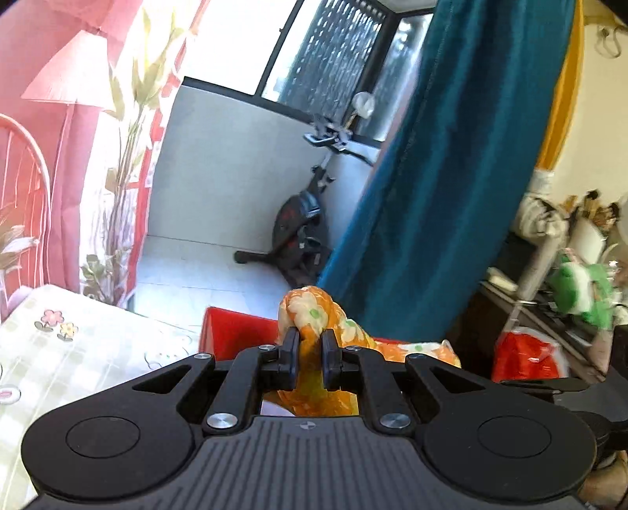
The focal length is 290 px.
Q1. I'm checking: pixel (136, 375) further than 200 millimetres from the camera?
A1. Yes.

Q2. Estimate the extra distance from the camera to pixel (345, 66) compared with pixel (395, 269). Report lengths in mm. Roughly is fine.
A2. 1384 millimetres.

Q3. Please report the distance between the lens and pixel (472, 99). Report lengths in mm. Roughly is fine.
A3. 359 millimetres.

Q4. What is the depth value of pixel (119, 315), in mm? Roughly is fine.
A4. 404 millimetres.

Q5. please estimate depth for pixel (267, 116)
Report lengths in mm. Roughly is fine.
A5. 1711 millimetres.

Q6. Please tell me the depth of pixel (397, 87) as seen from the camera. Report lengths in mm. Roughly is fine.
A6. 1877 millimetres.

